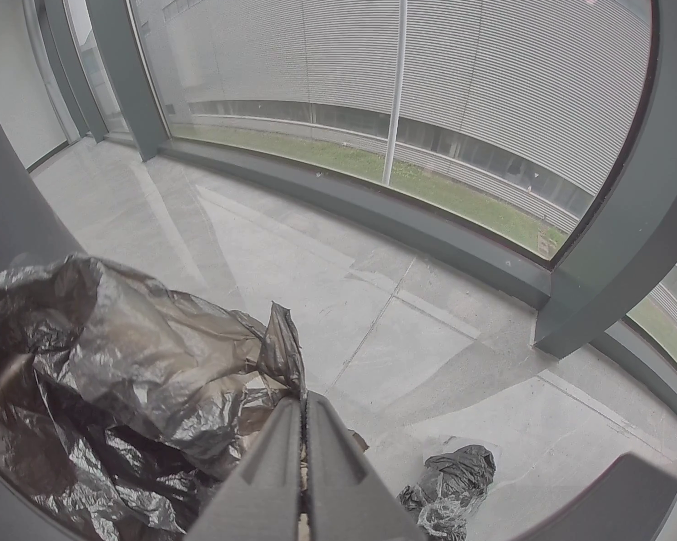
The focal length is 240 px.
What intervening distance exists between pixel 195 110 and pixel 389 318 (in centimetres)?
88.0

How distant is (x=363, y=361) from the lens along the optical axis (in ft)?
1.055

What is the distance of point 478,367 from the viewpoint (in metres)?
0.317

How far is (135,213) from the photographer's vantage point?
53.6 centimetres

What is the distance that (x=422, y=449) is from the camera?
248 mm

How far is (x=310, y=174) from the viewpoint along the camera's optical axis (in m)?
0.549

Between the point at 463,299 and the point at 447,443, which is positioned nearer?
the point at 447,443

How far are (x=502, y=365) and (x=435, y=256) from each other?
22.5 centimetres

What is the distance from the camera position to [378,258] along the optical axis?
444 millimetres

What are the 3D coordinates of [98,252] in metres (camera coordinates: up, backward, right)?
(0.051, -0.432, -0.636)

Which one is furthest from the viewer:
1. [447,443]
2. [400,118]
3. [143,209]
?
[143,209]

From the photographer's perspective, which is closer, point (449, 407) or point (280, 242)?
point (449, 407)

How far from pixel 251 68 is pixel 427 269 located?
0.595 meters

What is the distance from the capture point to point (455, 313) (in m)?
0.375

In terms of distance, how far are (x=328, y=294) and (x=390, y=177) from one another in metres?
0.280

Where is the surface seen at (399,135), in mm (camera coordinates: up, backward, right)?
(248, -403, 119)

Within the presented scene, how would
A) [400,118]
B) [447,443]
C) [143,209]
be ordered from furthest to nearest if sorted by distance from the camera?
[143,209], [400,118], [447,443]

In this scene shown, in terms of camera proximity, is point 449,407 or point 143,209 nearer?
point 449,407

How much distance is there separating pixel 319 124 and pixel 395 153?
0.594 feet

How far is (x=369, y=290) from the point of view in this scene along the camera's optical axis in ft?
1.308

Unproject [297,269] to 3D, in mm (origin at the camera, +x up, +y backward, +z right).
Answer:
(2, -422, -74)

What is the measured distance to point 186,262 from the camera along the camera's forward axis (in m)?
0.422

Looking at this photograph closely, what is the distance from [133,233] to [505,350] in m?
0.851
